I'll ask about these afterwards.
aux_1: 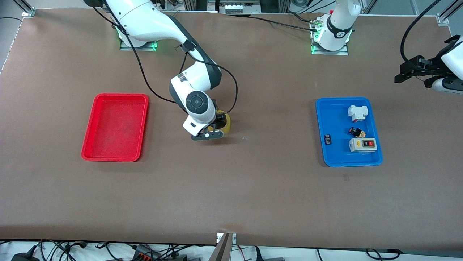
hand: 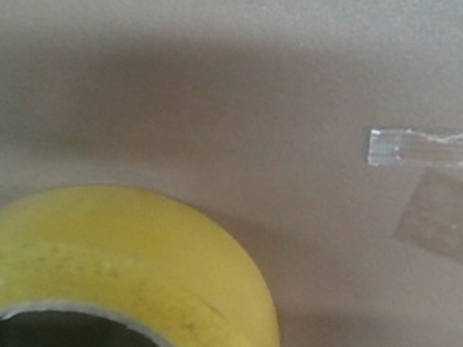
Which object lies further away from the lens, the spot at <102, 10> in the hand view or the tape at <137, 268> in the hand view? The spot at <102, 10> in the hand view
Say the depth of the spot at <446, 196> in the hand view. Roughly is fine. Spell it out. Eighteen centimetres
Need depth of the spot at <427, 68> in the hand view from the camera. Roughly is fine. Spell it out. Seventeen centimetres
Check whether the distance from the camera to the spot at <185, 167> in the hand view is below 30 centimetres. Yes
